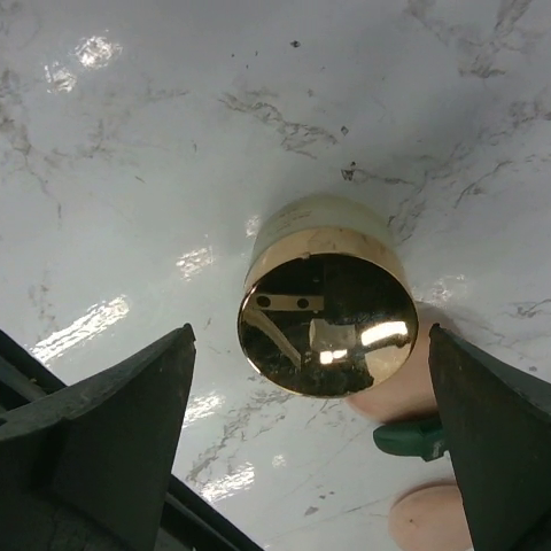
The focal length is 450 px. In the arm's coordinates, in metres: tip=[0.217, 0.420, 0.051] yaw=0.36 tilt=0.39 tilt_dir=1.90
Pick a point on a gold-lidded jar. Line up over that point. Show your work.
Gold-lidded jar: at (326, 312)
Going straight down, the gripper lands at: (310, 339)
Offset right in the picture ~ 0.005 m
Offset up in the picture ~ 0.016 m
Picture right, in the arm's axes = (cos(yaw), sin(yaw)) = (cos(0.36), sin(0.36)) = (0.936, 0.352)
Picture up, in the arm's axes = (-sin(yaw), cos(yaw)) = (-0.352, 0.936)
Move = offset right * picture right + offset up * picture up = 0.005 * (0.936, 0.352) + 0.016 * (-0.352, 0.936) = (-0.001, 0.017) m
Target = tip + move = (0.217, 0.420) + (-0.001, 0.017) = (0.216, 0.437) m
Distance to move = sqrt((-0.001)**2 + 0.017**2) = 0.017 m
Lined up to begin with (within 0.02 m)? 0.017 < 0.02, so yes
